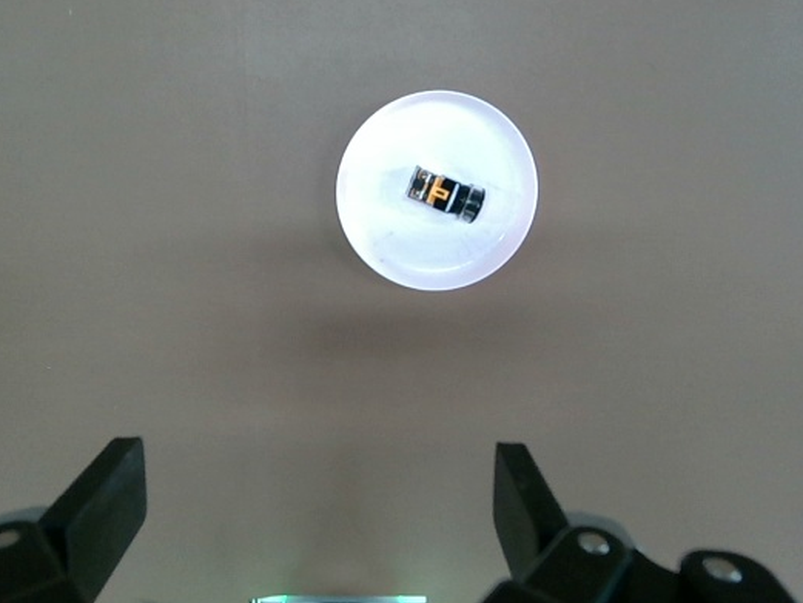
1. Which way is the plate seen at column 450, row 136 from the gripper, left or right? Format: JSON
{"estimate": "right"}
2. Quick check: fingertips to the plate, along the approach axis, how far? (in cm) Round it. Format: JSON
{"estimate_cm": 41}
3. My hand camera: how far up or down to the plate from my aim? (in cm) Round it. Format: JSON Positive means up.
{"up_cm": 11}
